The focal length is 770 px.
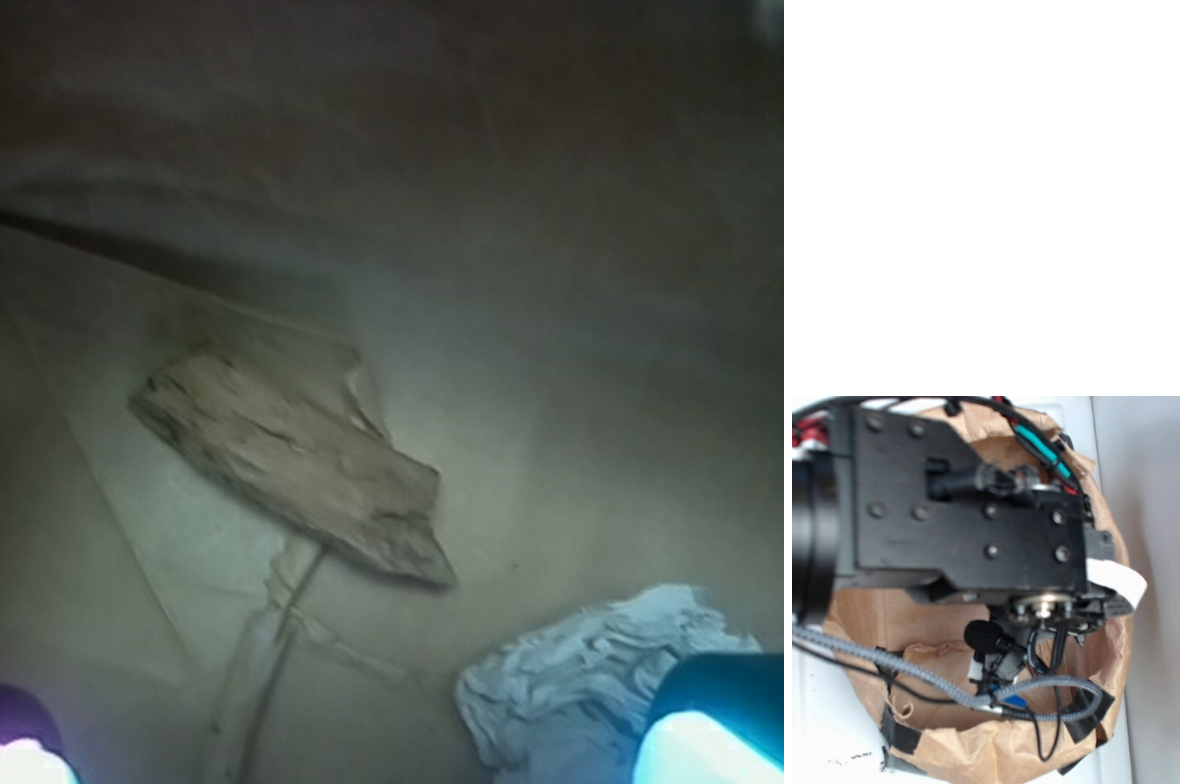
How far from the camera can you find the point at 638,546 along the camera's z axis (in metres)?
0.15

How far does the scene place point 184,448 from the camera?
0.15m

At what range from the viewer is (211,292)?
15.2 cm

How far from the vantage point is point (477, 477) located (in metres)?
0.15

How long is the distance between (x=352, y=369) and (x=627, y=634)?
6.9cm

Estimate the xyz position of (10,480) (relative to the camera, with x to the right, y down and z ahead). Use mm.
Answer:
(-75, 17, 144)

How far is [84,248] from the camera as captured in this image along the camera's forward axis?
0.15 meters

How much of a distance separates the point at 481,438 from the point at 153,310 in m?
0.07

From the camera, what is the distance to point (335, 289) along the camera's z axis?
0.15 m

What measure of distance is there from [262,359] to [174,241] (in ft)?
0.10

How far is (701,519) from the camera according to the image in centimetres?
15.5

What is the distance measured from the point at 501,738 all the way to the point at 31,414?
10.8 centimetres

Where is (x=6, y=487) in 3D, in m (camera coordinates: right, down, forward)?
(-0.076, 0.018, 0.144)

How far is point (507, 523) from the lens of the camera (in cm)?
15.2

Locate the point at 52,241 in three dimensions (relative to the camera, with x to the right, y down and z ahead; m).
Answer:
(-0.068, -0.031, 0.150)

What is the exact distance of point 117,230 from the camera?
0.15 m

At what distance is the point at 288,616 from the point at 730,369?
0.327ft

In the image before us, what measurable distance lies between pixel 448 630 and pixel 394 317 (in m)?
0.06
